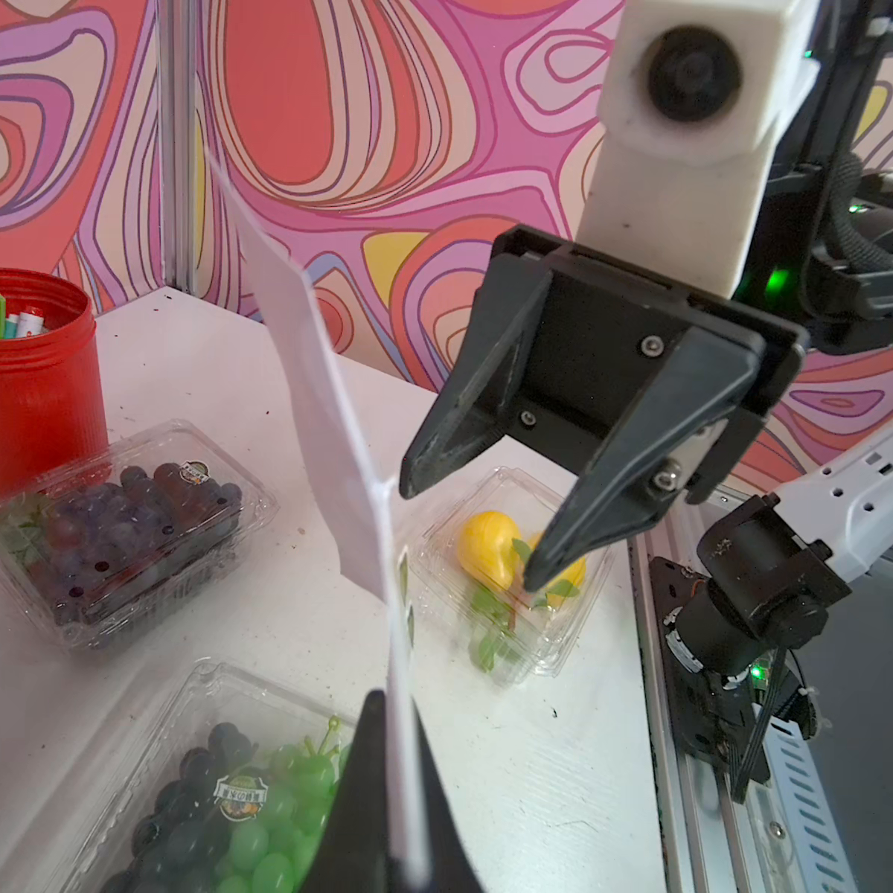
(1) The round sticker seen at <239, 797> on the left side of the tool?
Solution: Yes.
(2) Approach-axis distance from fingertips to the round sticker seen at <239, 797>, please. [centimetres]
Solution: About 8.0 centimetres.
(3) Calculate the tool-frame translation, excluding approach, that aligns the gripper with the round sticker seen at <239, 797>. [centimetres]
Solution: Left: 7.0 centimetres / down: 16.6 centimetres.
